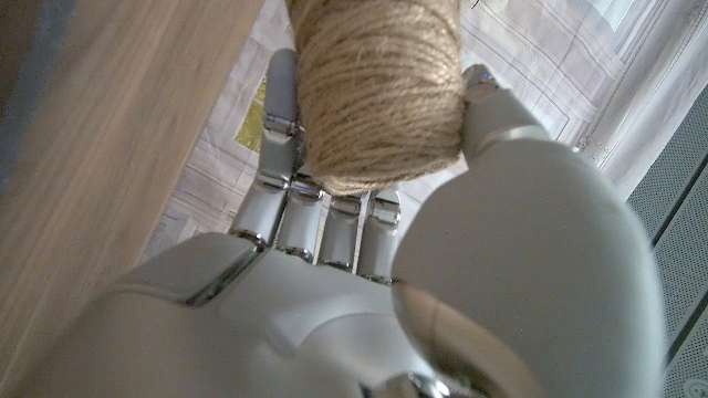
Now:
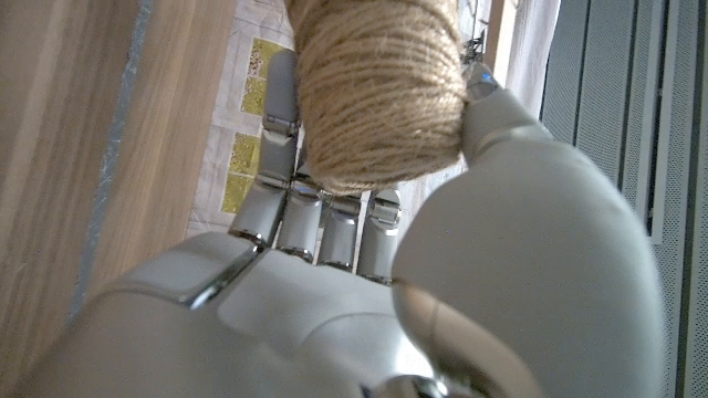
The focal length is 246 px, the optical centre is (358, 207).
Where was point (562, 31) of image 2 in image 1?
out of view
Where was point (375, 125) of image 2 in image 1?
moved
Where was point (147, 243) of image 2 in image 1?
[128, 148]
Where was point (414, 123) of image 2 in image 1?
moved
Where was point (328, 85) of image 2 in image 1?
moved
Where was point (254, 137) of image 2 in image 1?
hidden
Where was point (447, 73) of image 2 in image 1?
moved
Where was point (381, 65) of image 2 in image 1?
moved
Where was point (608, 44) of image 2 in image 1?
out of view
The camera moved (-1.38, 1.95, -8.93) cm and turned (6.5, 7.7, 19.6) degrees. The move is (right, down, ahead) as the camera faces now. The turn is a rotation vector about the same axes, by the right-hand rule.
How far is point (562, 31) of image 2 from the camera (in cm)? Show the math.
Same point in image 1: out of view, so can't triangulate
Estimated depth: about 139.8 cm
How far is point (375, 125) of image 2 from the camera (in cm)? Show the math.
Same point in image 1: it moved, so can't triangulate
Estimated depth: about 7.5 cm
